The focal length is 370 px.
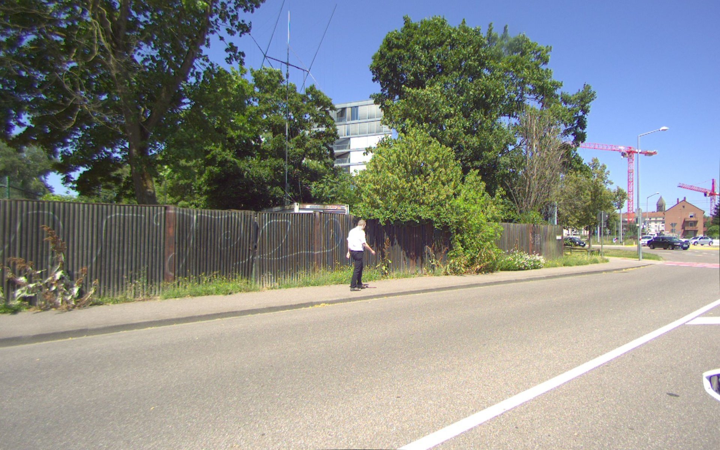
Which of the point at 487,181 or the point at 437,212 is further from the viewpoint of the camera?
the point at 487,181

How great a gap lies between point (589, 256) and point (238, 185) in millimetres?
24388

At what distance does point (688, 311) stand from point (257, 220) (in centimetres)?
975

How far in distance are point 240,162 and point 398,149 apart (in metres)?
14.6

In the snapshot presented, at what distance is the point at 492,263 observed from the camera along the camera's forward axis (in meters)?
15.4

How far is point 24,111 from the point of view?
12582 millimetres

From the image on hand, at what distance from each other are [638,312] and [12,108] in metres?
18.8

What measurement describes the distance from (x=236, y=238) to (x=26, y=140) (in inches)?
488

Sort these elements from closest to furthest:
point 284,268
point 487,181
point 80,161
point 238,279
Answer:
point 238,279 → point 284,268 → point 80,161 → point 487,181

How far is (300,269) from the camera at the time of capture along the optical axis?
1060 centimetres

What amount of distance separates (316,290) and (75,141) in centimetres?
1195

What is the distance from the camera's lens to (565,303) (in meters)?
8.17

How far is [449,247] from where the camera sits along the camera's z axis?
14670mm

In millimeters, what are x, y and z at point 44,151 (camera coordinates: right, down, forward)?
(-11842, -2714, 13733)

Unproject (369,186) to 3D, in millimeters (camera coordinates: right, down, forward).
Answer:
(310, -1851, 17160)

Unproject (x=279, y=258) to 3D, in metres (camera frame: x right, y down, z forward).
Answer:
(-2.33, 0.85, 10.37)

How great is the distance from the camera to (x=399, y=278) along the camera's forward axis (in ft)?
37.9

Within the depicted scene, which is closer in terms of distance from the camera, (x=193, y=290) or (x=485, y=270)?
(x=193, y=290)

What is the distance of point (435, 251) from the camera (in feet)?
46.9

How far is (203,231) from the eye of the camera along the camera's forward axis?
910 cm

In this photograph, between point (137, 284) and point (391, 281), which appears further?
point (391, 281)

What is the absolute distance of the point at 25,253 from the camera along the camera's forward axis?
23.7 feet

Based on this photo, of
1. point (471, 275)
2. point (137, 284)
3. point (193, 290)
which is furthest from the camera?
point (471, 275)
